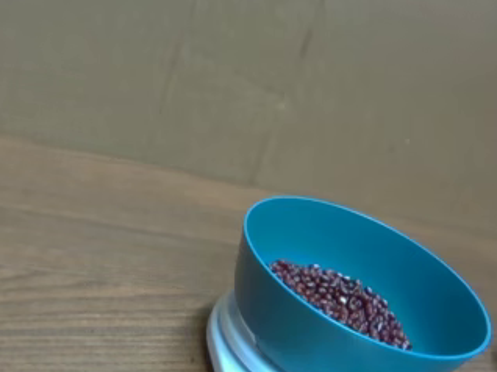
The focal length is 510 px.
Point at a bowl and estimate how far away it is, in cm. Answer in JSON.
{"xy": [303, 230], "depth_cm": 40.6}
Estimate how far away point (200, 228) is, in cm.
52.8
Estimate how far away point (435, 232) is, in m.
0.744
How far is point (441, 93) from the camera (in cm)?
66.3
